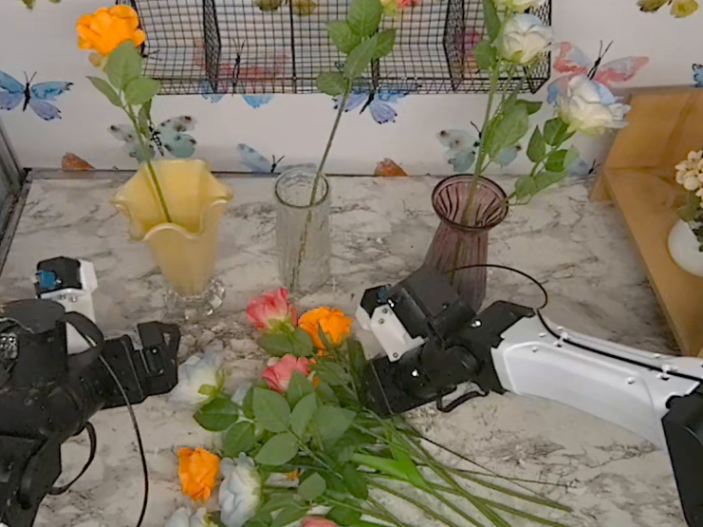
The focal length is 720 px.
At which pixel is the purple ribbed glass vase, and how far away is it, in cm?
(465, 206), 95.0 cm
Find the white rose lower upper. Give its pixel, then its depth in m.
(239, 488), 0.835 m
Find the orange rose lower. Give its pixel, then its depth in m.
(199, 468), 0.860 m
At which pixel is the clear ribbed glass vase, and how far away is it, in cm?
(301, 205), 95.6 cm
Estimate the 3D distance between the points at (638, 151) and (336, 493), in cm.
69.9
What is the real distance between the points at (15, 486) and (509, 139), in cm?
66.9
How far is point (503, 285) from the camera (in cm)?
109.1
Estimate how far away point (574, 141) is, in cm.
81.5
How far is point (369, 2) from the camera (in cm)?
84.6
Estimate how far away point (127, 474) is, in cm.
90.7
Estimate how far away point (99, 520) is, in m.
0.869
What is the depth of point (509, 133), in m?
0.888
